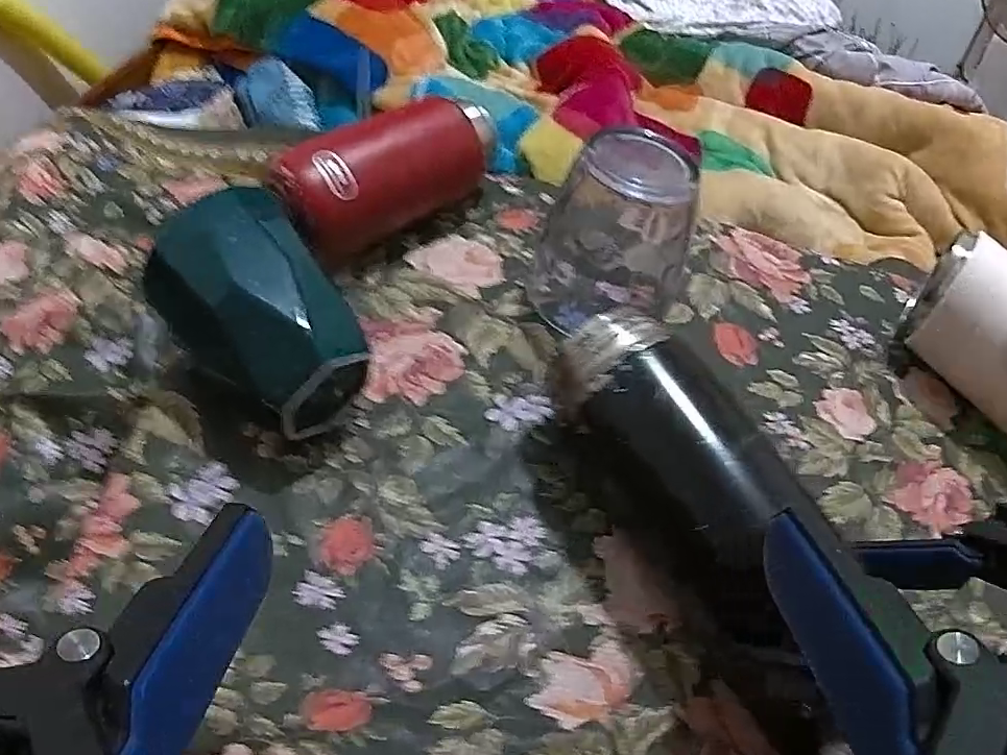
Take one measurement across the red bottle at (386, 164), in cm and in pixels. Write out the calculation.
Physical size ≈ 5.7 cm
Opposite edges: (363, 120), (417, 222)
Apparent size = sqrt((417 - 363)^2 + (222 - 120)^2) = 115 px
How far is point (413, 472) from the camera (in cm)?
24.2
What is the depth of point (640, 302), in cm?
28.2
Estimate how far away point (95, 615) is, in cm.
17.7
